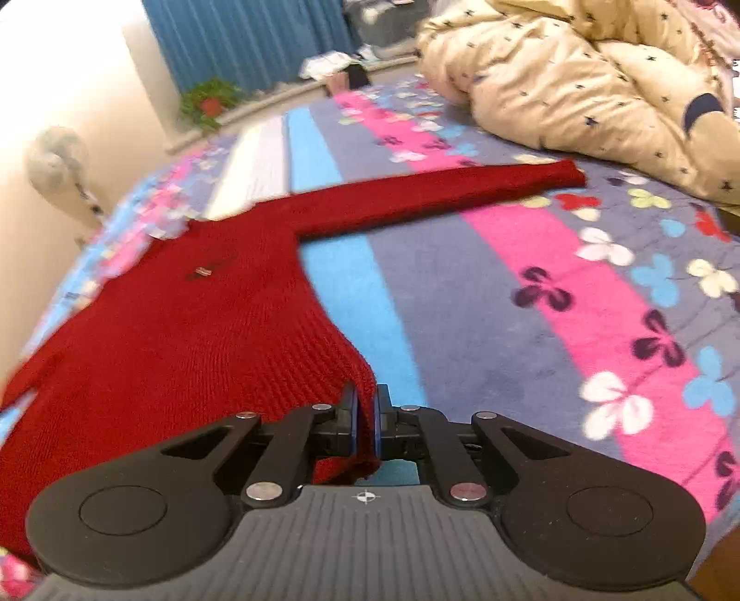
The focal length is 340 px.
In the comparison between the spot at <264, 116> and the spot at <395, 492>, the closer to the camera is the spot at <395, 492>.
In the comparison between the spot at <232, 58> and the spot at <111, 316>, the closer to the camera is the spot at <111, 316>.
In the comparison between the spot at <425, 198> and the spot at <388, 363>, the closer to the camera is the spot at <388, 363>.
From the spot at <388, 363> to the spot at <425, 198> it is 9.8 inches.
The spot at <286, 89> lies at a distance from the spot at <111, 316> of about 74.6 inches.
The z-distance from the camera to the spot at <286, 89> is 70.0 inches.
